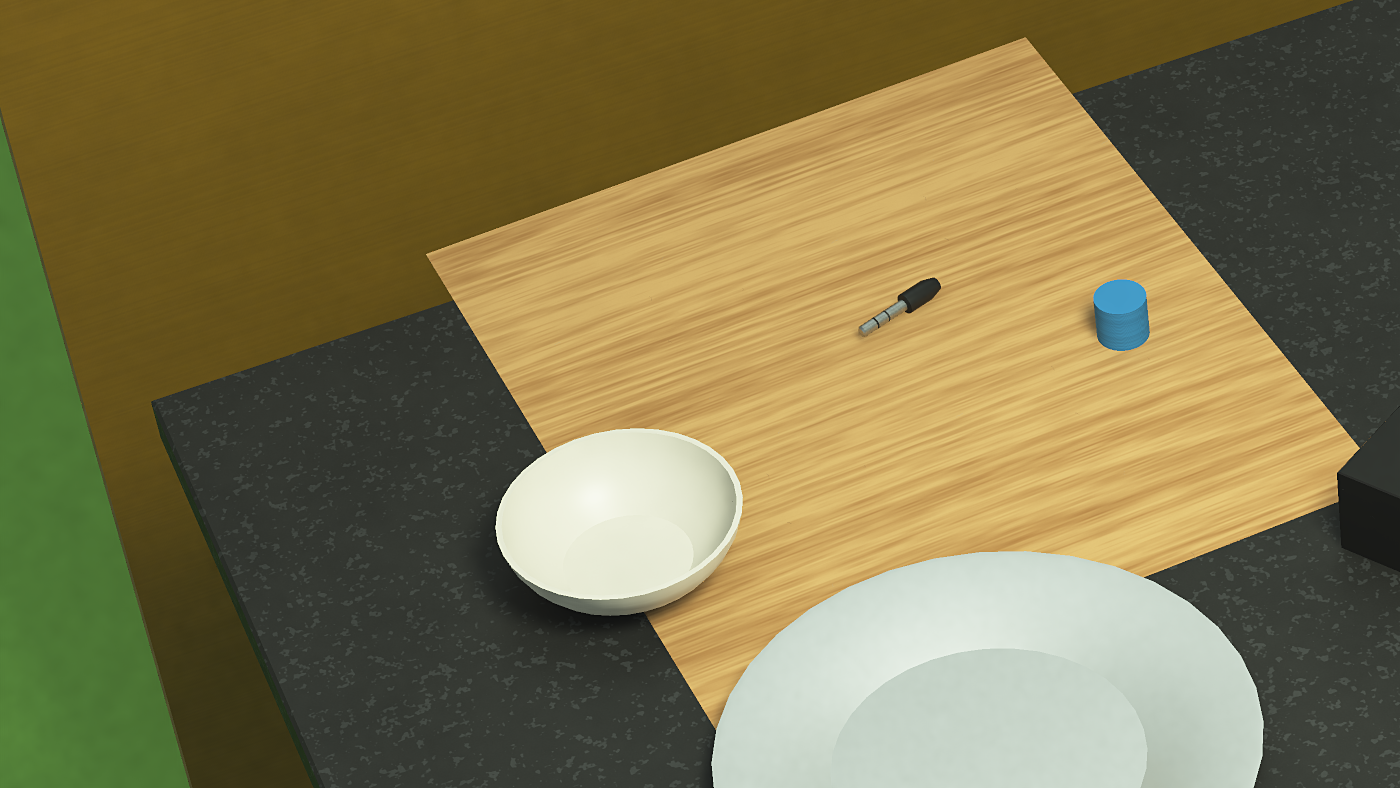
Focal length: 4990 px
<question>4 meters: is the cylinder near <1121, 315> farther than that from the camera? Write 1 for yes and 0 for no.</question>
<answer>0</answer>
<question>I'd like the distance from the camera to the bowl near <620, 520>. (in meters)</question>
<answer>2.49</answer>
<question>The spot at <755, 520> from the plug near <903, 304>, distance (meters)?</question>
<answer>0.16</answer>
